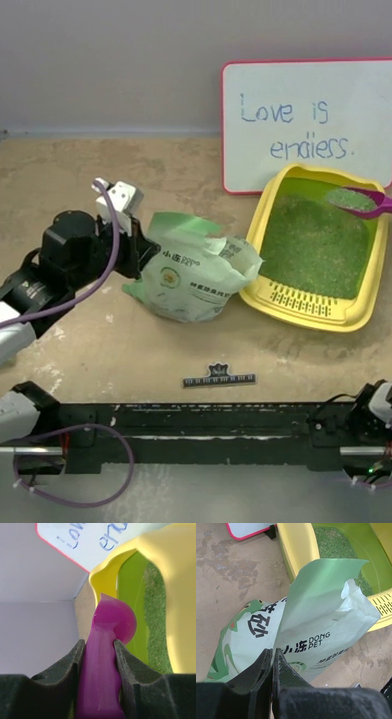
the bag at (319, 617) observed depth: 16.8 cm
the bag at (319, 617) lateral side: right
